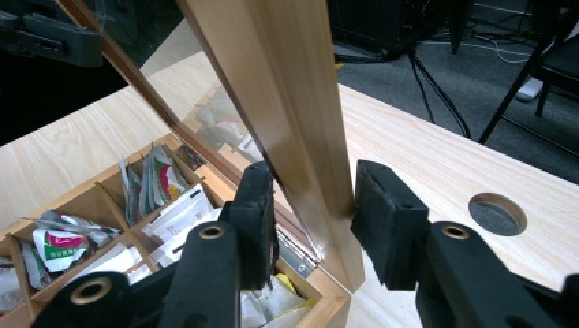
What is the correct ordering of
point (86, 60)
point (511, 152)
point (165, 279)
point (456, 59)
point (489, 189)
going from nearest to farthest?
point (165, 279) < point (86, 60) < point (489, 189) < point (511, 152) < point (456, 59)

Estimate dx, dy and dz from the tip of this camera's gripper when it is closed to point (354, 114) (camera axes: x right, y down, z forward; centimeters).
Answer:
(8.2, -7.5, 29.8)

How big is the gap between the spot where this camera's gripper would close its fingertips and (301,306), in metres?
0.12

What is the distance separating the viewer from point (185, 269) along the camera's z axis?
0.183 ft

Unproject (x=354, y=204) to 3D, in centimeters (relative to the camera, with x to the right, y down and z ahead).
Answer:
(2.1, 1.3, 9.6)

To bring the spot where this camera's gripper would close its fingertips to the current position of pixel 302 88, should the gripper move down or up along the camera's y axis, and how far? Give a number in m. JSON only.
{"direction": "up", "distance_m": 0.022}

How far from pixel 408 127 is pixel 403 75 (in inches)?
52.45

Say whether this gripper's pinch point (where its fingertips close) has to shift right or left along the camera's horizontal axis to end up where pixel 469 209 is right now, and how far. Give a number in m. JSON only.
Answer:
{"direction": "right", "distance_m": 0.173}

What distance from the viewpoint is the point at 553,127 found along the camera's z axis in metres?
1.22

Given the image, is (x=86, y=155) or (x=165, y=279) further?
(x=86, y=155)

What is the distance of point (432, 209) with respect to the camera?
0.30 meters

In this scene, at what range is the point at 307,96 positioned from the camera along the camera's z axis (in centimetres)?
6.3

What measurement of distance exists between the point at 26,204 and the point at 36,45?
258 millimetres

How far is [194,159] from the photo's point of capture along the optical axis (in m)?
0.27

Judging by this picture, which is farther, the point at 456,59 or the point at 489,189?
the point at 456,59

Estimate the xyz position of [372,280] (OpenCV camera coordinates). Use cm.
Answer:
(7.2, 10.1, 25.6)

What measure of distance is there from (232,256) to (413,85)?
5.361 ft

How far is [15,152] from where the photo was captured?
0.42 metres

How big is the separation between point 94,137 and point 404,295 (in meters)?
0.44

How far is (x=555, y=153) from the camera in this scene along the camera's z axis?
3.657 ft

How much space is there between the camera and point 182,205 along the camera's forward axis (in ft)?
0.79

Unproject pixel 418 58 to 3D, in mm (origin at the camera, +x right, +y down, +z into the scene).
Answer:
(733, -597, 1670)

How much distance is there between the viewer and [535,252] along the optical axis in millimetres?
261

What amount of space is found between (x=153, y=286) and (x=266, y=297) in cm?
16.0

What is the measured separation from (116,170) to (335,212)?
0.806 feet

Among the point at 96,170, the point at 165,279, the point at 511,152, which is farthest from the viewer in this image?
the point at 511,152

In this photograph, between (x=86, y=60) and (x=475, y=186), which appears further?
(x=475, y=186)
